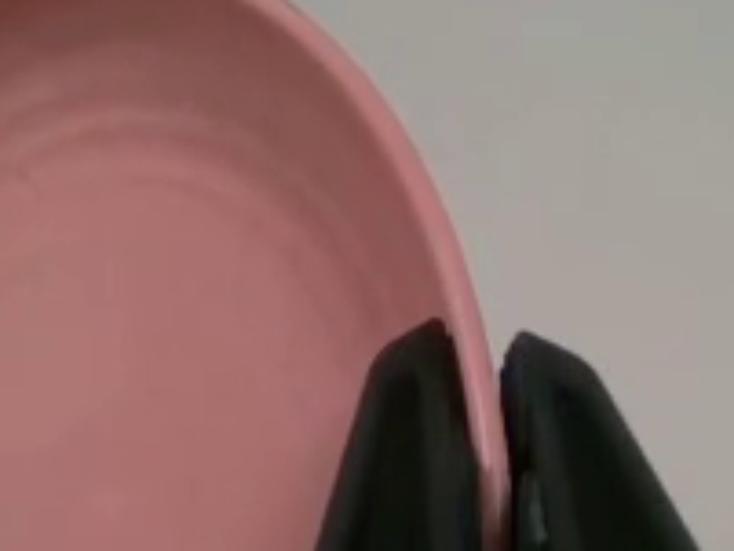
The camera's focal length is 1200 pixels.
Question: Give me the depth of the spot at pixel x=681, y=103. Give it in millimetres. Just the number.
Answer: 514

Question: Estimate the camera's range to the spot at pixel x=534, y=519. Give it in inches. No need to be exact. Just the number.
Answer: 4

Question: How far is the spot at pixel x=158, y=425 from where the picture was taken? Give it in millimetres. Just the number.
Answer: 153

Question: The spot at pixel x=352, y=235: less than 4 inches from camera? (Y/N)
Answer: N

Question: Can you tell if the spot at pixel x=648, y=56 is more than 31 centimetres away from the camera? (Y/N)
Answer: Y

